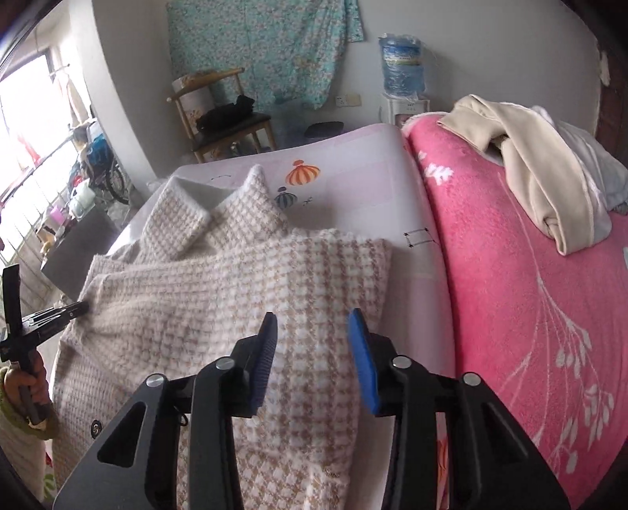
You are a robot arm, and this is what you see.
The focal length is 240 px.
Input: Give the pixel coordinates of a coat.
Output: column 236, row 298
